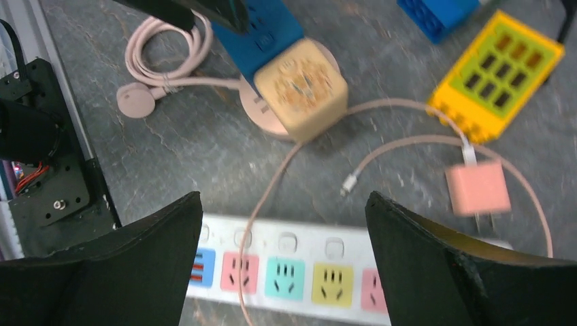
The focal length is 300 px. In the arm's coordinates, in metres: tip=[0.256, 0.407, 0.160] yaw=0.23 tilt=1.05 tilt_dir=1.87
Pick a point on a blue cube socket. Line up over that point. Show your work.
Blue cube socket: at (203, 267)
Spot straight below the gripper: (304, 204)
Offset right in the image ≈ -0.093 m
Offset up in the image ≈ -0.058 m
Image right, in the arm's axes = (cos(yaw), sin(yaw)) = (cos(0.23), sin(0.23)) = (0.974, 0.228)
Image up, in the arm's axes = (-sin(yaw), cos(yaw)) = (-0.228, 0.974)
Move = offset right × image right + offset up × image up = -0.093 × (0.974, 0.228) + (-0.058) × (-0.228, 0.974) = (-0.077, -0.078) m
Goal = tip + move = (0.256, 0.407) + (-0.077, -0.078) = (0.179, 0.329) m
Distance to move = √((-0.077)² + (-0.078)²) = 0.110 m
Lined up before the move (within 0.02 m)? 0.110 ≥ 0.02, so no
